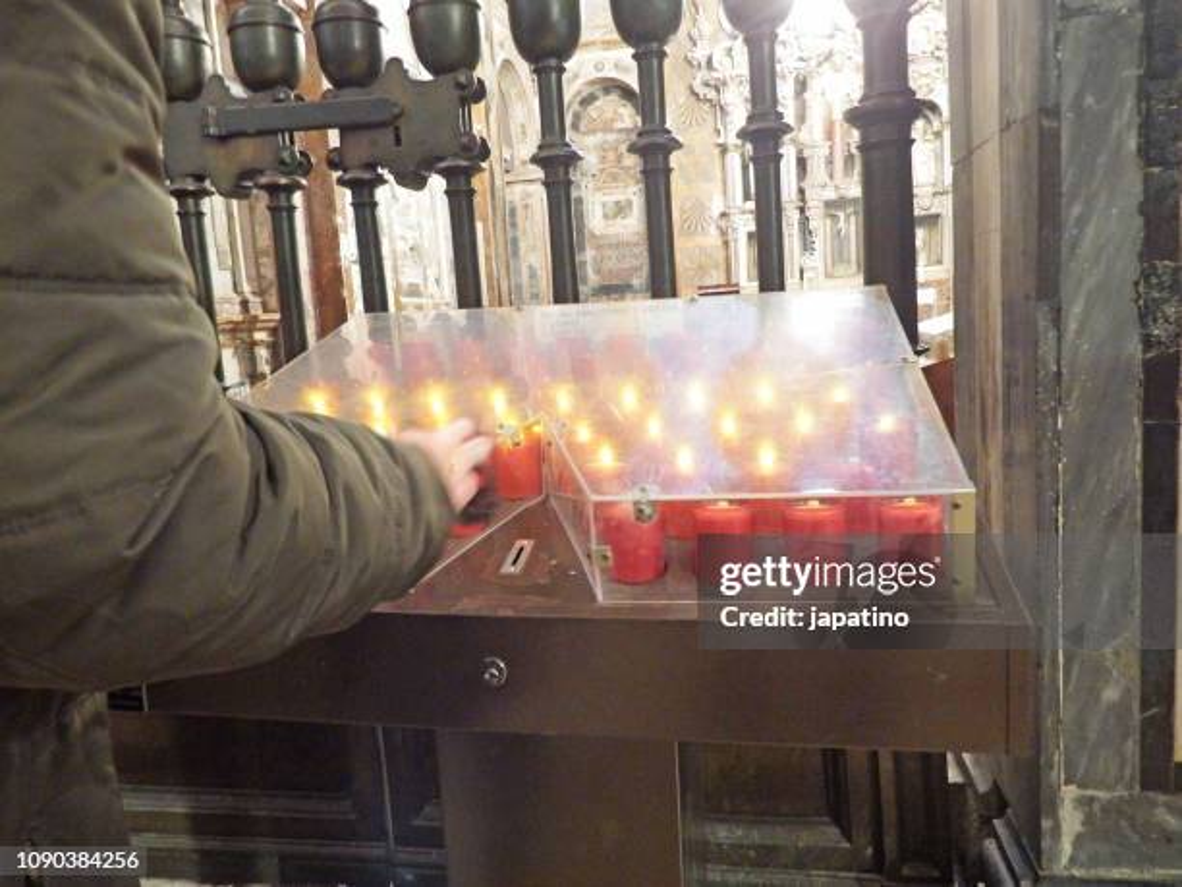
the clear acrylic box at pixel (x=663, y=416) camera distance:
116.9 cm.
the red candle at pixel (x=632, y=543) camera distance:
103.3 cm.
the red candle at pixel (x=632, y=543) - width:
4.5 cm.
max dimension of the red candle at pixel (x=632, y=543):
7.0 cm.
